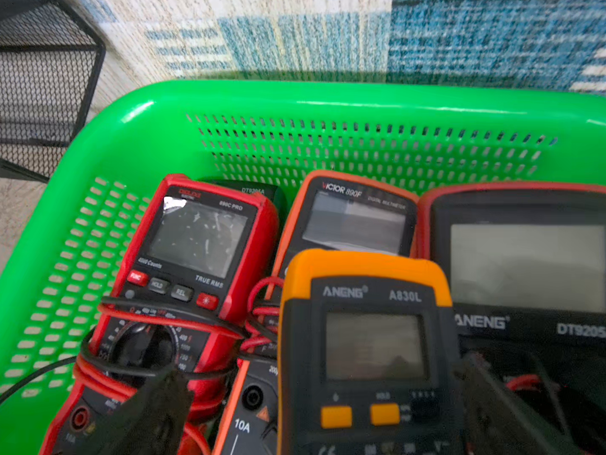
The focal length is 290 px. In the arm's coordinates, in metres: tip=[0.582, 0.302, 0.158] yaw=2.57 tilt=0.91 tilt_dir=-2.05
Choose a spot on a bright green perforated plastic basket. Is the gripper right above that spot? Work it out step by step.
Bright green perforated plastic basket: pixel (359, 97)
Where the gripper would land: (324, 382)
Offset right in the image ≈ 0.020 m
Offset up in the image ≈ 0.143 m
Image right, in the arm's axes = (cos(yaw), sin(yaw)) = (cos(2.57), sin(2.57)) = (-0.841, 0.541)
Image up, in the arm's axes = (-sin(yaw), cos(yaw)) = (-0.541, -0.841)
Move = offset right * image right + offset up * image up = 0.020 * (-0.841, 0.541) + 0.143 * (-0.541, -0.841) = (-0.094, -0.109) m
New position = tip + move = (0.582, 0.302) + (-0.094, -0.109) = (0.488, 0.193) m
Length of the move = sqrt((-0.094)^2 + (-0.109)^2) = 0.144 m
Lined up (within 0.02 m)? 0.144 >= 0.02, so no
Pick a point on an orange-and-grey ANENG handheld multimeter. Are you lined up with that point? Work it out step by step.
Orange-and-grey ANENG handheld multimeter: pixel (373, 346)
Where the gripper would land: (324, 382)
Offset right in the image ≈ 0.018 m
Offset up in the image ≈ 0.011 m
Image right, in the arm's axes = (cos(yaw), sin(yaw)) = (cos(2.57), sin(2.57)) = (-0.841, 0.541)
Image up, in the arm's axes = (-sin(yaw), cos(yaw)) = (-0.541, -0.841)
Move = offset right * image right + offset up * image up = 0.018 * (-0.841, 0.541) + 0.011 * (-0.541, -0.841) = (-0.021, 0.000) m
New position = tip + move = (0.582, 0.302) + (-0.021, 0.000) = (0.561, 0.302) m
Length of the move = sqrt((-0.021)^2 + 0.000^2) = 0.021 m
Lined up (within 0.02 m)? 0.021 >= 0.02, so no
